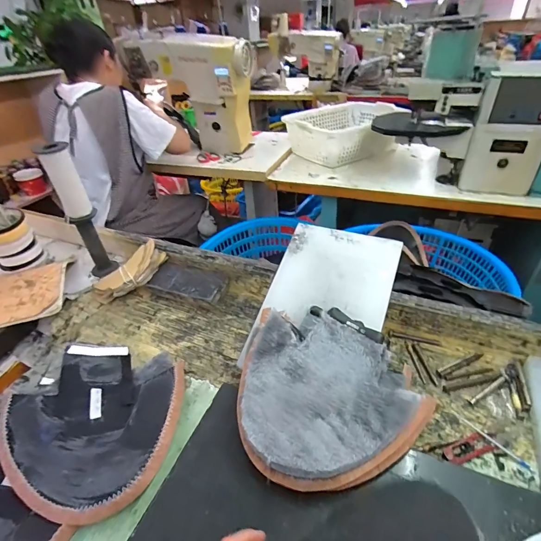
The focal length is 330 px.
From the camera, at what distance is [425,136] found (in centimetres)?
106.9

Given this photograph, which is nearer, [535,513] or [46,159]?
[535,513]

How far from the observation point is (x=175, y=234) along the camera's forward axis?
4.685 ft

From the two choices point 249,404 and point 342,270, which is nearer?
point 249,404

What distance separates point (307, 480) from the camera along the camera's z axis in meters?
0.354

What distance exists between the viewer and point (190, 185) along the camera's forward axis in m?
2.557

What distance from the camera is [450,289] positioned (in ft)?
2.616

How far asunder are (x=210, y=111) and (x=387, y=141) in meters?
0.758

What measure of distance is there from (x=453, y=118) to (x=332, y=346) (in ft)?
3.471

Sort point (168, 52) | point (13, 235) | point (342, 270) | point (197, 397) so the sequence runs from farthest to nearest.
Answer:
point (168, 52) → point (13, 235) → point (342, 270) → point (197, 397)

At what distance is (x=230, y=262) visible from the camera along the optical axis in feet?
2.189

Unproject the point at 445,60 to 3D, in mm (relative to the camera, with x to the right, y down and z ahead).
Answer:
(547, -655, 1021)

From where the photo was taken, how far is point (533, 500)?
0.354 meters

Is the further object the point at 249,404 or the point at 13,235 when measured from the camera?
the point at 13,235

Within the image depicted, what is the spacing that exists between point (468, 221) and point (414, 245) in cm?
20.7

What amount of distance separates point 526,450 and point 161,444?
468 millimetres

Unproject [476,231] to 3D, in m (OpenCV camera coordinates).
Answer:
(0.853, -0.160, 1.357)

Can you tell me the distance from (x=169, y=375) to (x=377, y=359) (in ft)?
1.042

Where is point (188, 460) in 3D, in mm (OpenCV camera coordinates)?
(-101, 236, 406)

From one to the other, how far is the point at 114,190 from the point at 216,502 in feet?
3.638

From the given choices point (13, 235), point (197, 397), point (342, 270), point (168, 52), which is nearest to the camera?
point (197, 397)

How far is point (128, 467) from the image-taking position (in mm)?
394

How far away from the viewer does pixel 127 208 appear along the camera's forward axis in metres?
1.239
